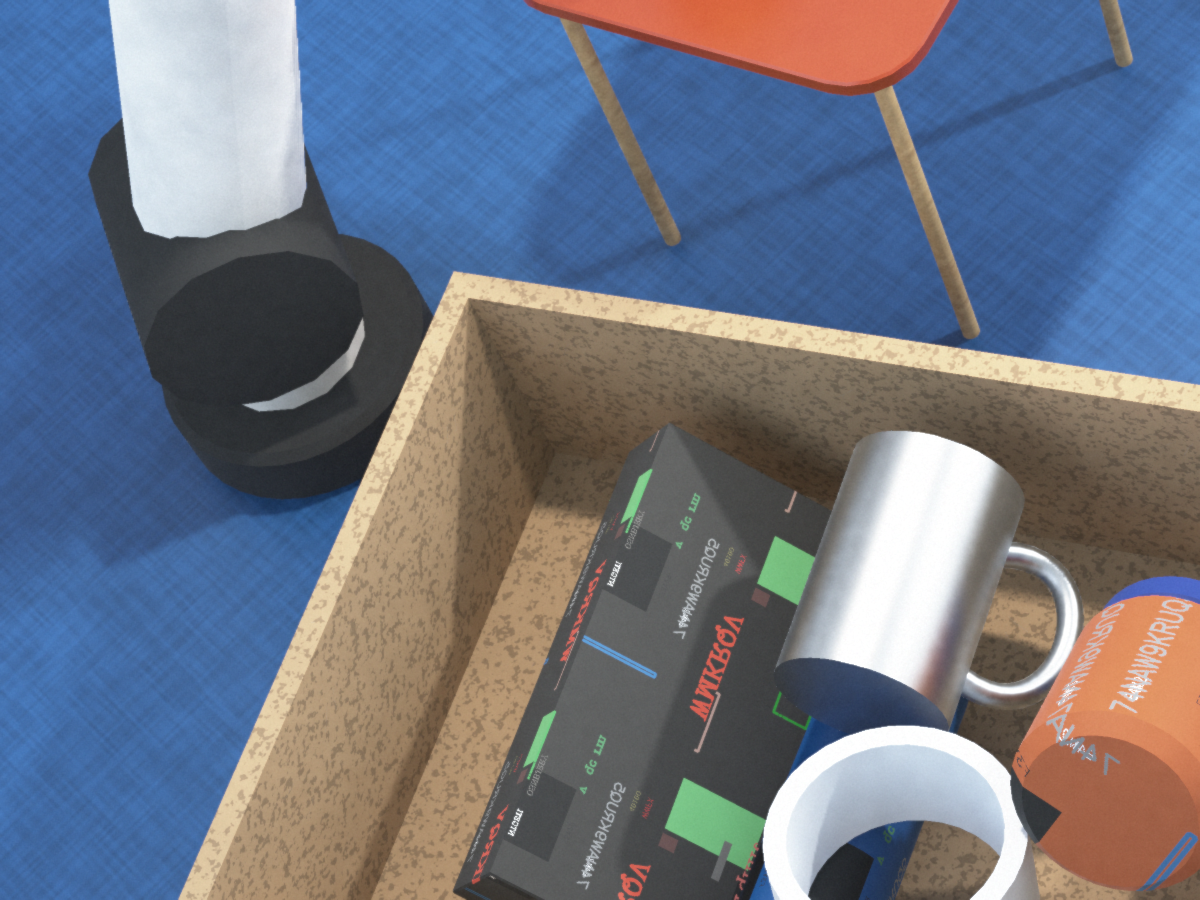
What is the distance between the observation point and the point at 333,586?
134.4 centimetres

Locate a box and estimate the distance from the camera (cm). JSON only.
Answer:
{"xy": [658, 693], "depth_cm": 133.4}

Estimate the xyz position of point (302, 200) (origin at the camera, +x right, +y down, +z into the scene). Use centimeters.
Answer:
(-12.0, -10.1, 143.4)

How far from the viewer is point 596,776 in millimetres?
1314

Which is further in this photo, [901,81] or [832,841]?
[901,81]

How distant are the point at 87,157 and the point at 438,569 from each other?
358mm

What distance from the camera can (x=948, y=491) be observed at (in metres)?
1.284

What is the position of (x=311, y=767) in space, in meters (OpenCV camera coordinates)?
(-0.109, 0.120, 1.342)

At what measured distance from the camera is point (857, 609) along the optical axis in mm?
1265

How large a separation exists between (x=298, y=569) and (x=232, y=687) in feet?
0.194

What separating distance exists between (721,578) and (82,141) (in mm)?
467

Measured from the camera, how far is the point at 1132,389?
4.225 ft

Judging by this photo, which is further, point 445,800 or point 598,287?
point 598,287

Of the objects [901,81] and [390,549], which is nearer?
[390,549]

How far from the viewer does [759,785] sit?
1339mm

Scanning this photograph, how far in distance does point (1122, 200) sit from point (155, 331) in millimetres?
404

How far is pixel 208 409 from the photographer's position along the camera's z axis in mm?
1517

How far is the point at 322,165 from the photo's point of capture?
63.73 inches
